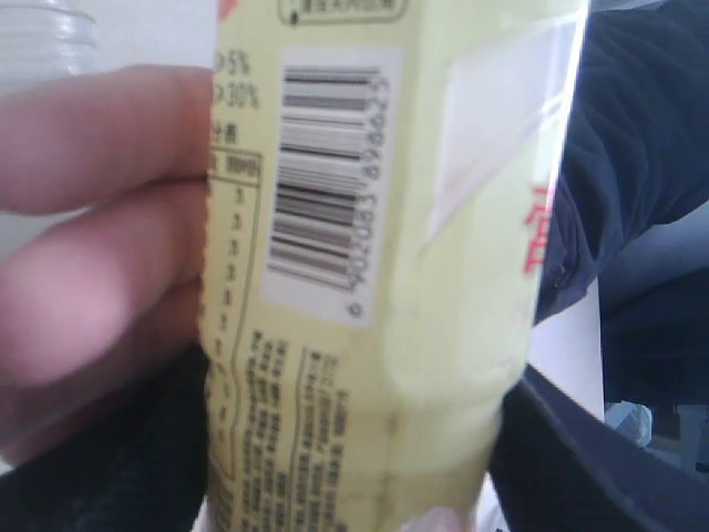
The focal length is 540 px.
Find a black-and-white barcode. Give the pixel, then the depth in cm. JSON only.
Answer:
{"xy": [327, 178], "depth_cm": 7.7}

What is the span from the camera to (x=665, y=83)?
1.424ft

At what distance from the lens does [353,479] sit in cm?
8.3

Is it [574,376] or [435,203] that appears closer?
[435,203]

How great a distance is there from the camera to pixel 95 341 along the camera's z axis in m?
0.079

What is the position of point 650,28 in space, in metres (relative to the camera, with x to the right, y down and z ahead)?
(0.260, -0.185, 0.480)

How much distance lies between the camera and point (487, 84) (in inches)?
2.88

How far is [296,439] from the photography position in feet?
0.275

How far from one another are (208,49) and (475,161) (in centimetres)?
18.4

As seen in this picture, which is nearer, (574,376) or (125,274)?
(125,274)

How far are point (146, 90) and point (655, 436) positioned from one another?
2037 millimetres

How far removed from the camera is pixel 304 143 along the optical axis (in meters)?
0.078

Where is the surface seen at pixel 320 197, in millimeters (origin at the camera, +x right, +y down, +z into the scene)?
(-5, -6, 78)

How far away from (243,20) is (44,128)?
0.103 ft

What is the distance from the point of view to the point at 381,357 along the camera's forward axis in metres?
0.077

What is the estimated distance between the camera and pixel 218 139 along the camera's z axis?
0.085 metres

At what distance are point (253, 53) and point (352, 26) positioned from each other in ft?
0.053
